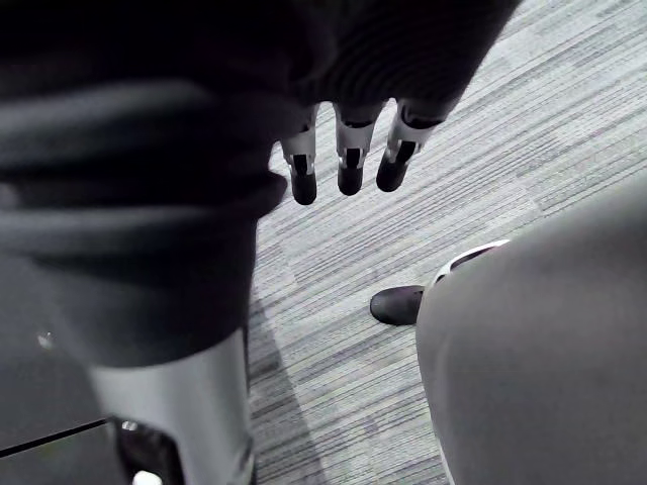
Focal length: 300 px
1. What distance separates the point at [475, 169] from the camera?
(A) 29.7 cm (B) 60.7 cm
B
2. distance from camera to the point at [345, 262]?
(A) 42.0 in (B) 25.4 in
B
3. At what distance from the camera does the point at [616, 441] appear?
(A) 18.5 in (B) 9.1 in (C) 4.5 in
C
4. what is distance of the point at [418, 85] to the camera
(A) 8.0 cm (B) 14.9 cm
A
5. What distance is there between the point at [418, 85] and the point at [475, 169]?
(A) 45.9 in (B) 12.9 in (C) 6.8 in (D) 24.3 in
D
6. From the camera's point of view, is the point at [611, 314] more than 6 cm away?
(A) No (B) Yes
B
